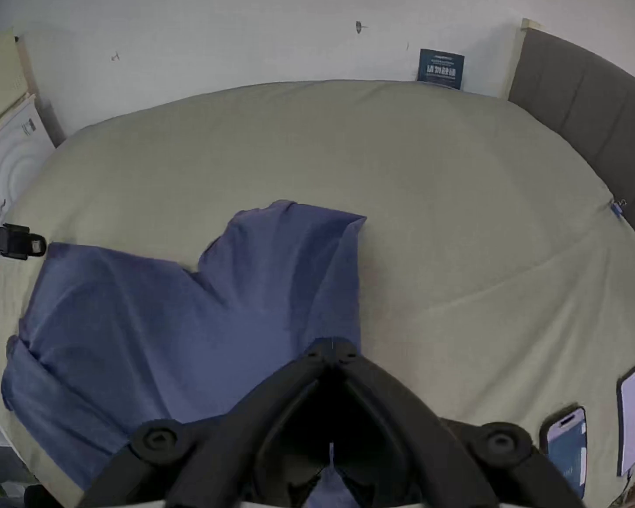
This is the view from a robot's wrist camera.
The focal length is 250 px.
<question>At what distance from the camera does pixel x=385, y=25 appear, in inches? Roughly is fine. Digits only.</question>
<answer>21</answer>
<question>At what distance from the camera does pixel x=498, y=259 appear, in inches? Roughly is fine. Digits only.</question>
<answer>10</answer>
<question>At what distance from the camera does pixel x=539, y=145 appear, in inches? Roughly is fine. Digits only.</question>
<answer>15</answer>
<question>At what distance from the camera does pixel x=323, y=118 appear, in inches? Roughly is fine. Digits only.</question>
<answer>19</answer>
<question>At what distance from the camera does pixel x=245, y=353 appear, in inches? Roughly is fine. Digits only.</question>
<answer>8</answer>
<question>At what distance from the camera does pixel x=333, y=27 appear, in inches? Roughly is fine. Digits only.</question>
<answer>22</answer>
